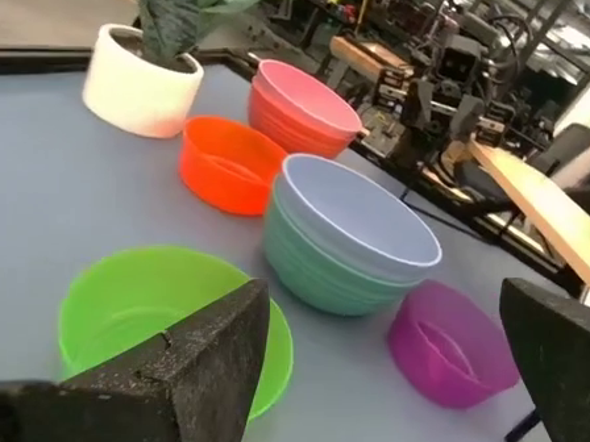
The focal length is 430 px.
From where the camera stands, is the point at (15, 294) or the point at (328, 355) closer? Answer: The point at (15, 294)
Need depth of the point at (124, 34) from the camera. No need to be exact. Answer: 46 centimeters
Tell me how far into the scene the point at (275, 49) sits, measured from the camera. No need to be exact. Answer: 344 centimeters
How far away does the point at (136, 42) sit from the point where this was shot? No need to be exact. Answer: 47 centimeters
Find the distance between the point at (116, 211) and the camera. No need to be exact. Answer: 35 centimeters
